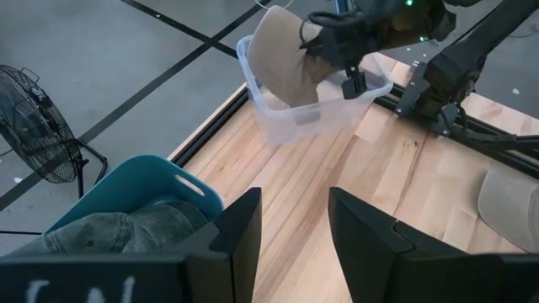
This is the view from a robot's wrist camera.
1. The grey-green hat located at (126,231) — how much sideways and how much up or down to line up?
19.7 centimetres left, then 15.7 centimetres down
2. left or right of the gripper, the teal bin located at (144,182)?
left
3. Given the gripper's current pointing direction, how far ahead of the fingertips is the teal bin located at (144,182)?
30.7 centimetres
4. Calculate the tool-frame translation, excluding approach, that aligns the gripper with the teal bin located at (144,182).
22.1 centimetres left, then 14.0 centimetres down
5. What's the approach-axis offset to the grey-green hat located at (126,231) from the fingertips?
19.6 centimetres
